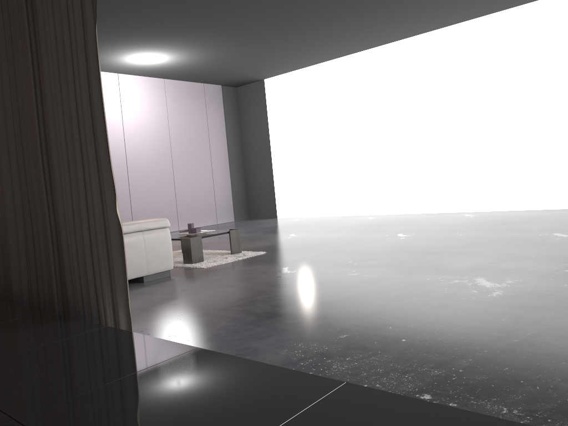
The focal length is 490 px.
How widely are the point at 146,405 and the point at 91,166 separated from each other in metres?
1.23

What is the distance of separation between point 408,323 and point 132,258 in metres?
2.56

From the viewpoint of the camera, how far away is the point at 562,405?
1.49m

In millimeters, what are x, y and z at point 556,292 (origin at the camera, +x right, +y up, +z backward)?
(1519, -579, -2738)

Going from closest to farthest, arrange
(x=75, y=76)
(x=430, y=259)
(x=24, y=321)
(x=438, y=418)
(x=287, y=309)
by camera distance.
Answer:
1. (x=438, y=418)
2. (x=24, y=321)
3. (x=75, y=76)
4. (x=287, y=309)
5. (x=430, y=259)

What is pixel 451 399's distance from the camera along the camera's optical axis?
1597 millimetres

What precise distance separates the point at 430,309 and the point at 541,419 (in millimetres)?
1224

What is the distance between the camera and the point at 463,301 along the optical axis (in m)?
2.74

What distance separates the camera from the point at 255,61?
895 centimetres

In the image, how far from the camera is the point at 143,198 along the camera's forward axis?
912 cm

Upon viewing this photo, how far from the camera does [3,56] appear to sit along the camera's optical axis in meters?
2.62

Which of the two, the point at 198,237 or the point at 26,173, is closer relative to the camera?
the point at 26,173

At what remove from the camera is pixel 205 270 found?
459cm

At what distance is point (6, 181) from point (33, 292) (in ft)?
2.09

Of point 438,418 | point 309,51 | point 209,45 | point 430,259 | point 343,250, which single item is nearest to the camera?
point 438,418

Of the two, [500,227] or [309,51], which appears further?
[309,51]

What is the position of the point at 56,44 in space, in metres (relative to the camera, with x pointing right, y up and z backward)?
(-1.00, 0.63, -2.16)

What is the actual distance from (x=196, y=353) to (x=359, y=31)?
7140mm

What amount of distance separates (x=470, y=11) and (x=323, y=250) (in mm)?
4492

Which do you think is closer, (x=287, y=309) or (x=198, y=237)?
(x=287, y=309)

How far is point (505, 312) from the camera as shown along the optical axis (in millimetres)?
2463

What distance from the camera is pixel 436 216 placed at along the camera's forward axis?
7660mm

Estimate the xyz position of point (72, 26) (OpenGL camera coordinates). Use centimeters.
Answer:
(-90, 69, -210)
